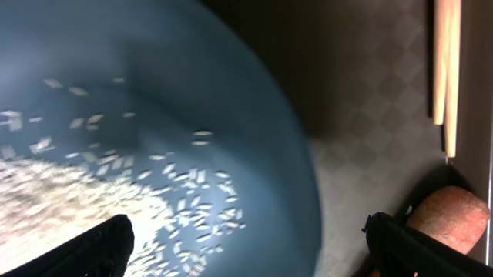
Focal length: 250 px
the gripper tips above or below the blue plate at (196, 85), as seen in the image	below
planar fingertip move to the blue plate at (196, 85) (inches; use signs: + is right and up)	[-1.0, 1.7]
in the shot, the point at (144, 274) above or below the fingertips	below
